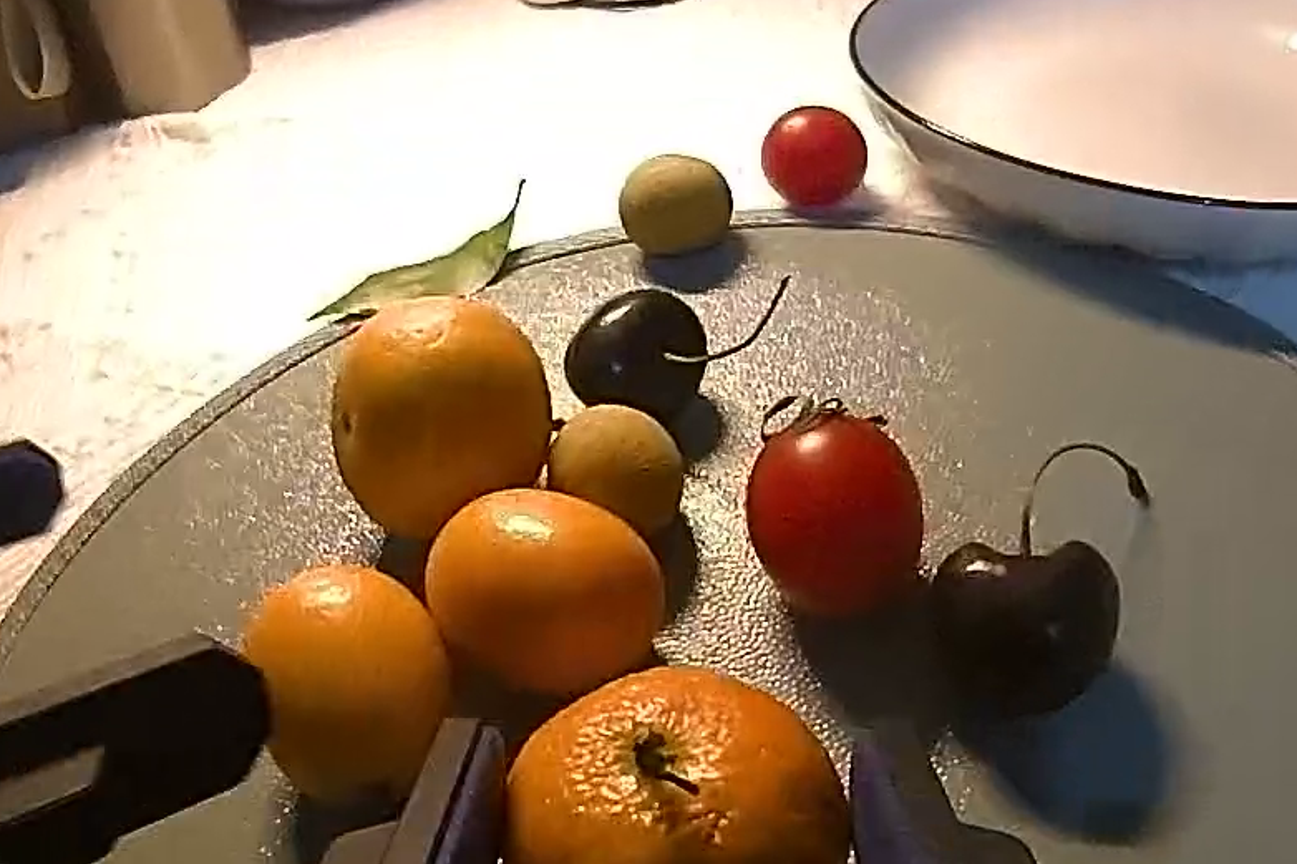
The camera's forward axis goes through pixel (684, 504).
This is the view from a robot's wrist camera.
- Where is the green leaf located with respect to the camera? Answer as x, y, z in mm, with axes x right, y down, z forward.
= -62, -56, 261
